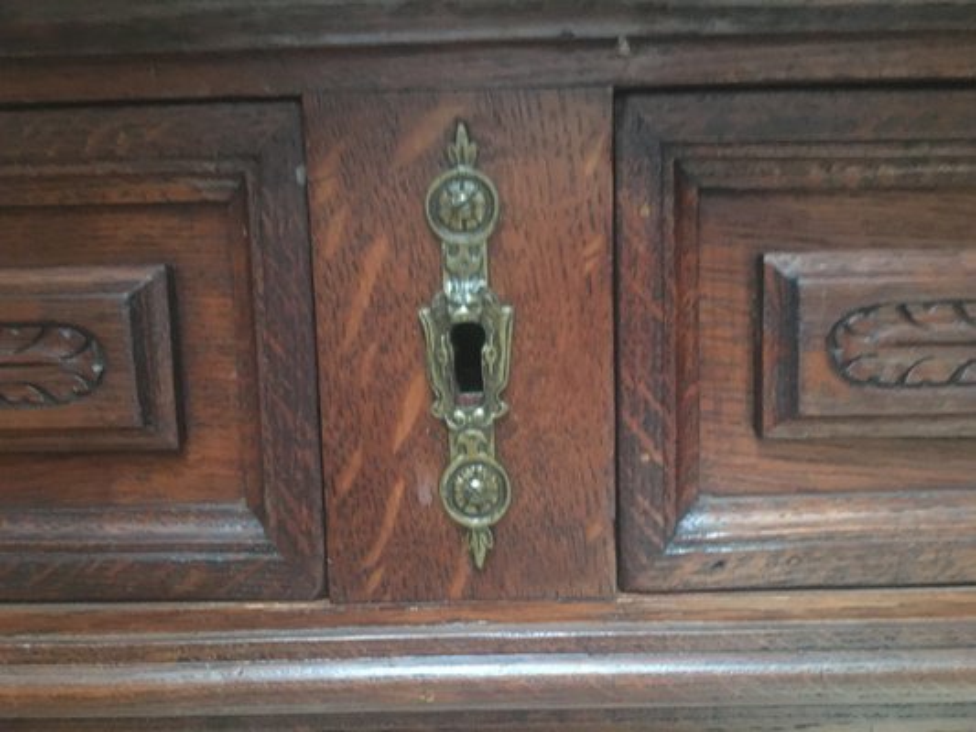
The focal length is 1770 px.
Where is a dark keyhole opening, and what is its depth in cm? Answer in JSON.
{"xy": [467, 361], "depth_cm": 50.8}
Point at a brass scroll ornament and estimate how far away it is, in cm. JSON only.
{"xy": [467, 346], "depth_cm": 50.6}
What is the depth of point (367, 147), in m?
0.481
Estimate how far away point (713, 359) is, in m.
0.498
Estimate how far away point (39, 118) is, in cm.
48.7
